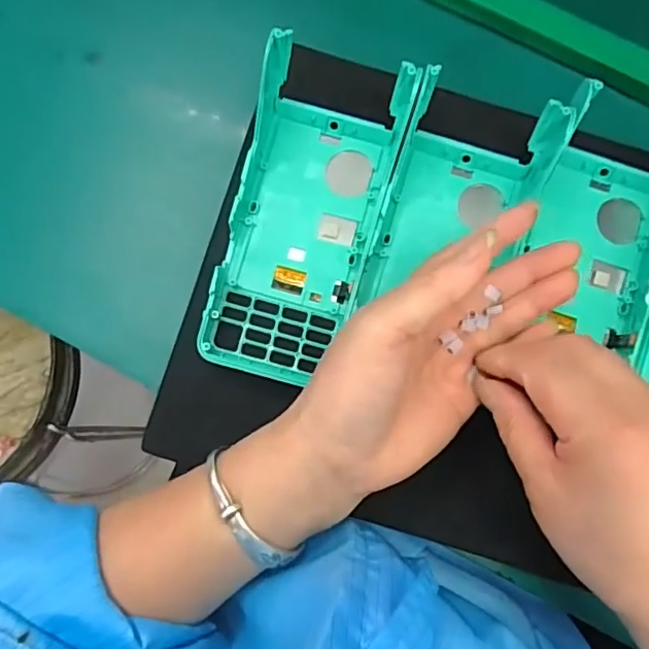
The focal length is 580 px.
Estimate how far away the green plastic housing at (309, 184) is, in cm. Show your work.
Edges: (291, 31), (203, 360)
Actual span ≈ 18.4 cm
Span in the image = √((291 - 203)² + (360 - 31)²) = 341 px
Depth = focal length × actual span / span in the image = 580 × 18.4 / 341 = 31.3 cm
